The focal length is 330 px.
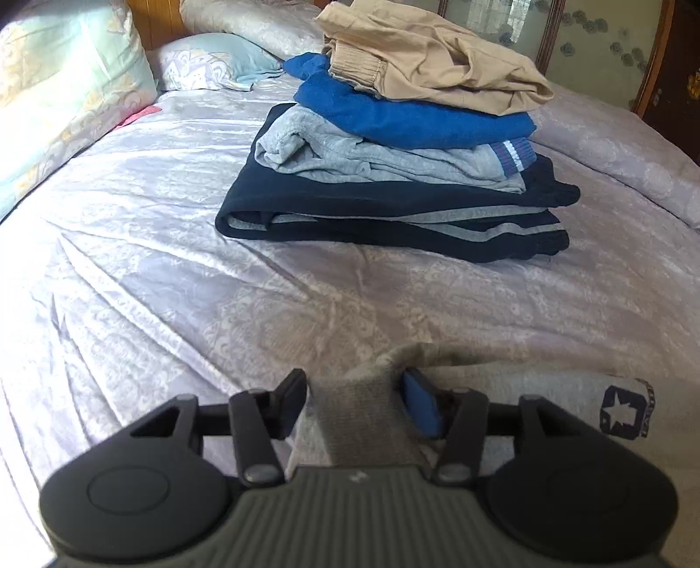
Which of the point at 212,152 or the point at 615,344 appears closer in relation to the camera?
the point at 615,344

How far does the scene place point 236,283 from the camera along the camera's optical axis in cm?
21.2

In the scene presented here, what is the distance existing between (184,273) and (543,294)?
0.939ft

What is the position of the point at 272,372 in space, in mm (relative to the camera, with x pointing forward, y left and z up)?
(175, 48, -40)

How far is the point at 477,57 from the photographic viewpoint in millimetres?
179

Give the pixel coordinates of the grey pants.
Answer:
(350, 420)

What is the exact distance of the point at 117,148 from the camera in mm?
340

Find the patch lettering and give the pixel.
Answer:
[647, 411]

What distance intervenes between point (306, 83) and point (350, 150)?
0.069 metres

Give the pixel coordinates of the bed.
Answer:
(175, 262)

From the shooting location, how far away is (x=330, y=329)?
0.198 m

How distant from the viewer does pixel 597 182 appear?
19.13 inches

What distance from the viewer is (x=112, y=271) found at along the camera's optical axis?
204 mm

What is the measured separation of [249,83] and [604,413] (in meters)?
0.746

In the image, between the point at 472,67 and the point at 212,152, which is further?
the point at 212,152

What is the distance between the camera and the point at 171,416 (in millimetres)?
83

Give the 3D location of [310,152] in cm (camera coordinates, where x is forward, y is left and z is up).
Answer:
(24.5, 3.9, 12.1)

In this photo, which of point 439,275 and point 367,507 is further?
point 439,275

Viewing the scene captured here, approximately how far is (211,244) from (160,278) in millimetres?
49

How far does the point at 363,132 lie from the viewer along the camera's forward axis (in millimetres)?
236
